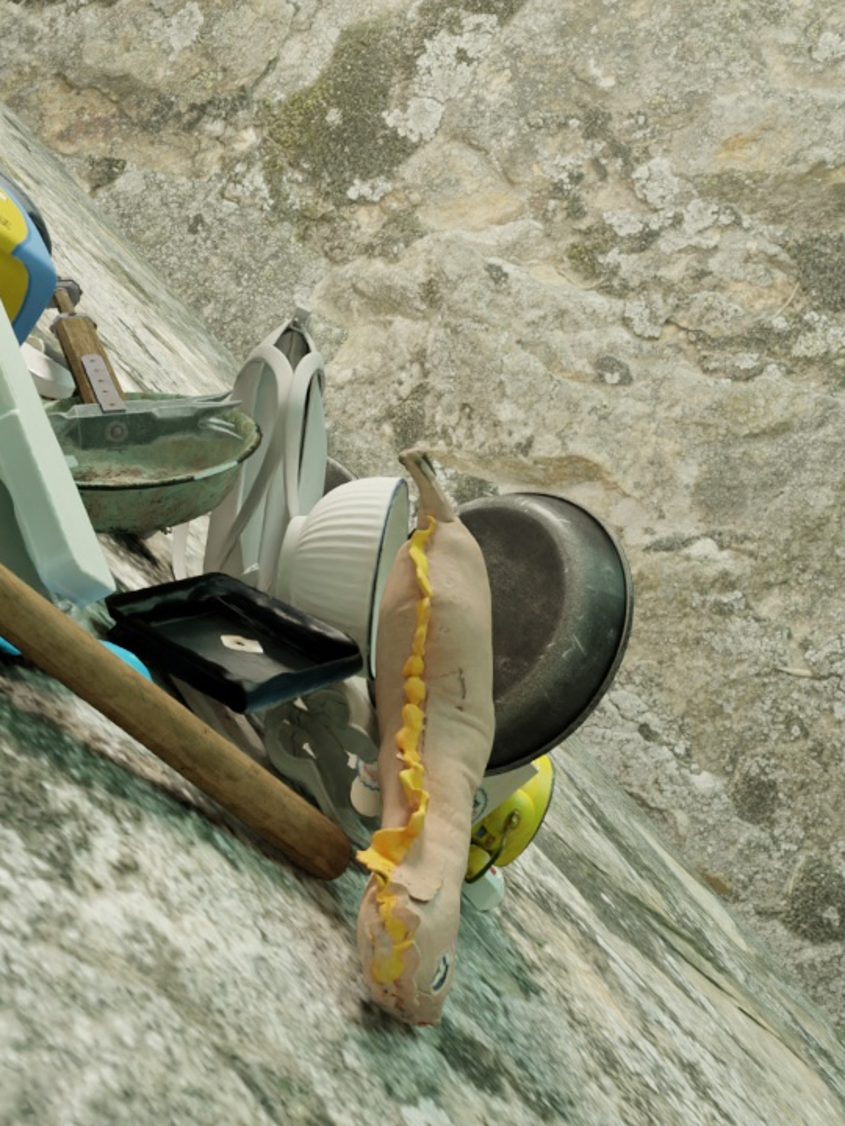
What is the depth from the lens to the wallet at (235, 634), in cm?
74.9
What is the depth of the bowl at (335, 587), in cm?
83.1
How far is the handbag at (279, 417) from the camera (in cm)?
92.0
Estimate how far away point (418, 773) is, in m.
0.669
